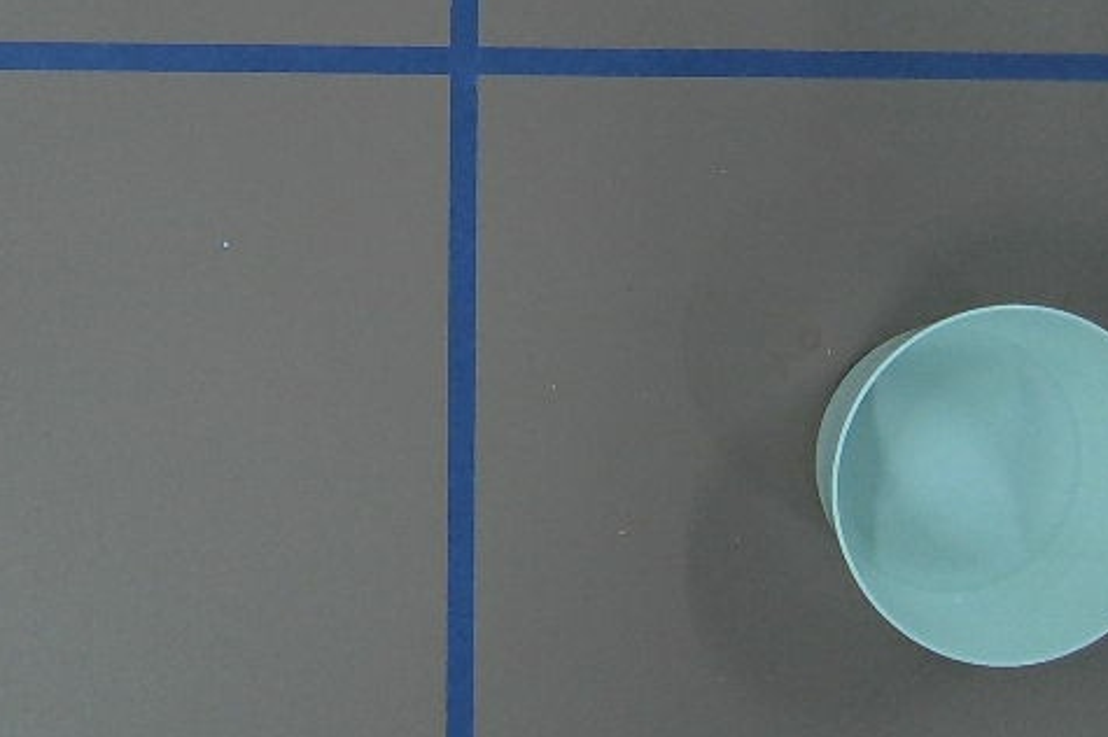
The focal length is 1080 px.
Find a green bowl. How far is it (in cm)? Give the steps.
Pixel: (1001, 481)
Endpoints: (945, 317), (1071, 654)
Size in pixels = sqrt((1071 - 945)**2 + (654 - 317)**2) = 360 px
Physical size ~ 12.2 cm
Distance from the camera = focal length * physical size / size in pixels = 1080 * 12.2 / 360 = 36.6 cm
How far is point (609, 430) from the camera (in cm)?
40.1
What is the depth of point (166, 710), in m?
0.400
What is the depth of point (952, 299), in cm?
40.3
